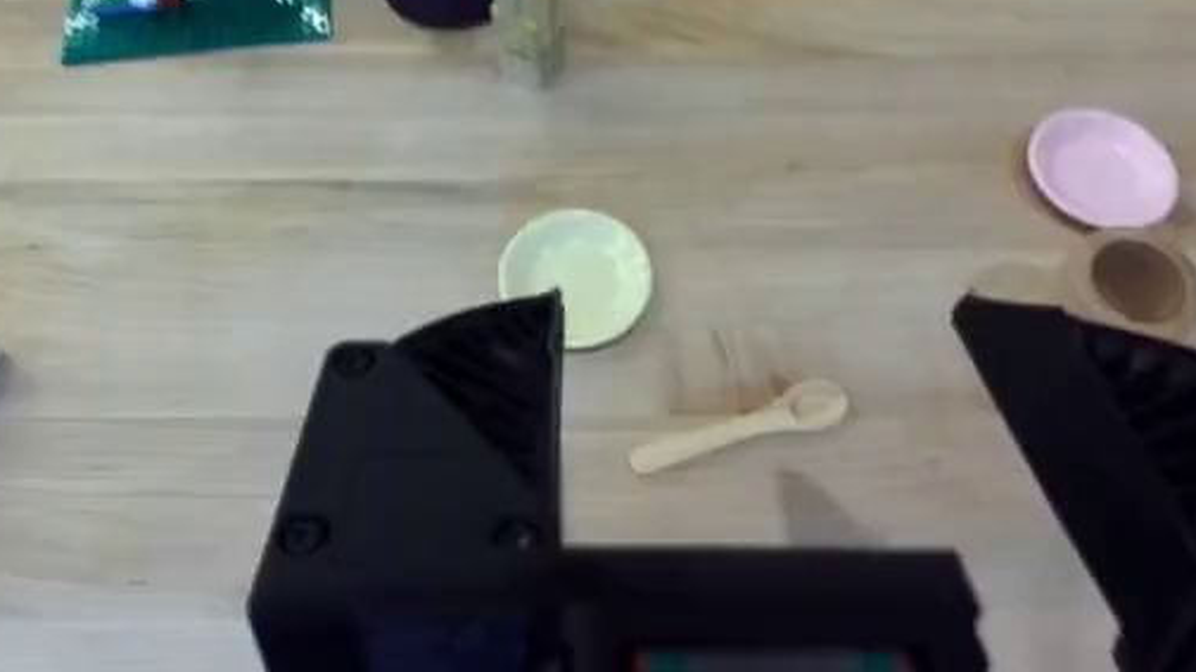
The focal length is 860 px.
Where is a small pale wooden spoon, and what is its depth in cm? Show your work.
Position in the image: (808, 409)
Opposite edges: (633, 465), (846, 394)
Size in the image = √((846 − 633)² + (465 − 394)²) = 225 px
Actual size ≈ 11.2 cm
Distance = focal length × actual size / size in the image = 860 × 11.2 / 225 = 42.8 cm
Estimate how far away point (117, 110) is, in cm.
51.4
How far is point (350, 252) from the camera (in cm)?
47.0
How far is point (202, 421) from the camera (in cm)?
42.7
